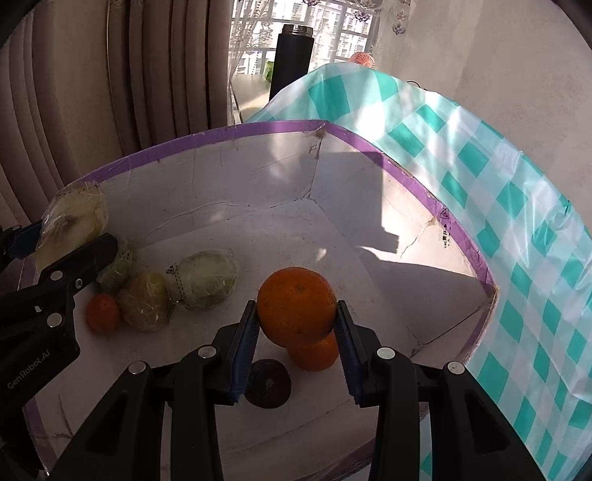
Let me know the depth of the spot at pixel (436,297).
Around 185 millimeters.
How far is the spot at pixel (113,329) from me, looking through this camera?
Around 163 millimeters.
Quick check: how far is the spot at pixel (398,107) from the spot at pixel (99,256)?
Around 421 millimeters.
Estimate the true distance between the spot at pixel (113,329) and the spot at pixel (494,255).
Around 554 millimeters.
